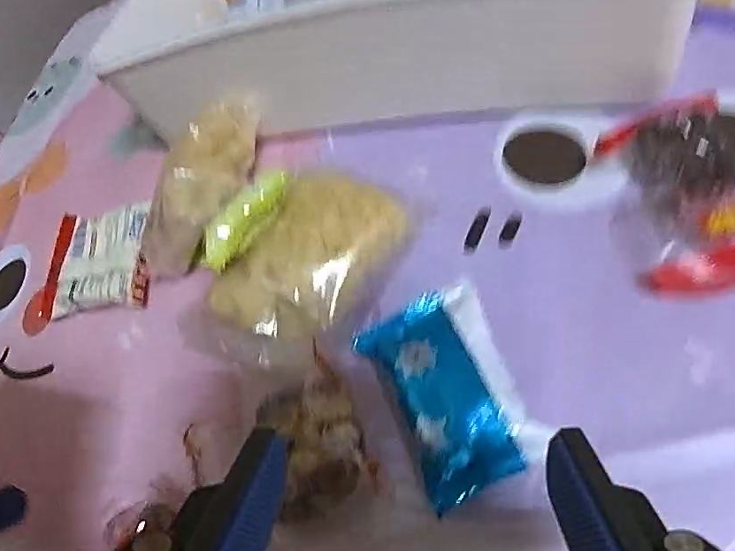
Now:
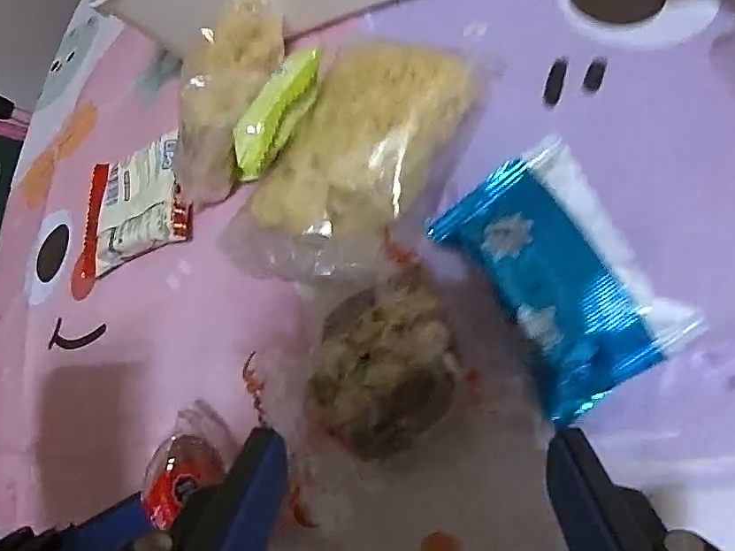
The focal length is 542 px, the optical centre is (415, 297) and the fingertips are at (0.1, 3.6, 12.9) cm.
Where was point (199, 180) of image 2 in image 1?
[163, 259]
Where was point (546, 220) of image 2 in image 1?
[448, 350]
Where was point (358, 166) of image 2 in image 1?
[305, 283]
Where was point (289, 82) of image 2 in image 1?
[258, 199]
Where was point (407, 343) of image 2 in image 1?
[324, 439]
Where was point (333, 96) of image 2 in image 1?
[291, 216]
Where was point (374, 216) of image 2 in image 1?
[310, 326]
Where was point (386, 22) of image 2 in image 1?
[344, 147]
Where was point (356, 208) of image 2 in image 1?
[297, 316]
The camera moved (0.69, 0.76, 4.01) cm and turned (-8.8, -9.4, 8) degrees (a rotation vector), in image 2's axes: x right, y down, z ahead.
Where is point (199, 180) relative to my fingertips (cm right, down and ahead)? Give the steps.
Match in image 1: (163, 259)
Lens distortion: too large to triangulate
Depth ≈ 21.0 cm
Right of the camera ≈ -9.0 cm
Down from the camera ≈ -4.9 cm
From the fingertips = (right, down, depth) − fingertips = (-9.0, -4.9, 21.0) − (0.1, 3.6, 12.9) = (-9.1, -8.5, 8.1) cm
Between the fingers? no
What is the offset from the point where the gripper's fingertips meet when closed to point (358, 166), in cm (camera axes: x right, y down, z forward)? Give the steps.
Match in image 1: (305, 283)
Lens distortion: too large to triangulate
Depth ≈ 16.9 cm
Right of the camera = (x − centre x) × depth ÷ focal length = (358 − 415) × 16.9 ÷ 542 = -1.8 cm
Down from the camera = (y − centre y) × depth ÷ focal length = (166 − 297) × 16.9 ÷ 542 = -4.1 cm
From the fingertips = (right, down, depth) − fingertips = (-1.8, -4.1, 16.9) − (0.1, 3.6, 12.9) = (-1.9, -7.7, 4.0) cm
Between the fingers? no
